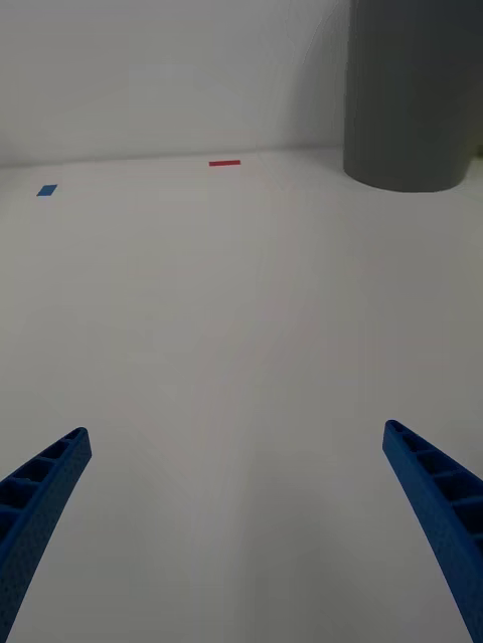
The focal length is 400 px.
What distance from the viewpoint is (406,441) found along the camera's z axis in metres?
0.126

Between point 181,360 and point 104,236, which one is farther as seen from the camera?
point 104,236

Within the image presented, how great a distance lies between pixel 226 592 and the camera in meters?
0.166

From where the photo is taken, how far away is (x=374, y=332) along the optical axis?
28.6cm

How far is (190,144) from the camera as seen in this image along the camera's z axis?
58.4cm

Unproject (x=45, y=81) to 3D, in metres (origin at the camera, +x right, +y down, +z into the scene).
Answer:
(-0.256, -0.320, 0.517)

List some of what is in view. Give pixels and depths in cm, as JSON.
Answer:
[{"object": "gray bin", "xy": [413, 96], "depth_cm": 40.8}]

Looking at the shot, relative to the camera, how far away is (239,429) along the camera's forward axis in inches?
8.95

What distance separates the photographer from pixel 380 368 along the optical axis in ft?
0.850

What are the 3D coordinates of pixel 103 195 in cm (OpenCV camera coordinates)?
(-17.2, -16.1, 49.5)

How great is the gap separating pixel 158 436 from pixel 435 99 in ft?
1.398

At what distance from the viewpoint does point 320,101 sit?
559mm

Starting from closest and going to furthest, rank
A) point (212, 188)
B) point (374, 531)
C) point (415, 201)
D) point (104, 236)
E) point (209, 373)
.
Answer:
point (374, 531) < point (209, 373) < point (104, 236) < point (415, 201) < point (212, 188)

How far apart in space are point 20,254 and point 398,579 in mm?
403

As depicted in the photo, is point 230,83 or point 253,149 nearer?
point 230,83

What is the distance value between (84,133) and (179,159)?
0.455 feet

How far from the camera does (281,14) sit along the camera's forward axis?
1.605ft

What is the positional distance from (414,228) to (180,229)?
0.241 m
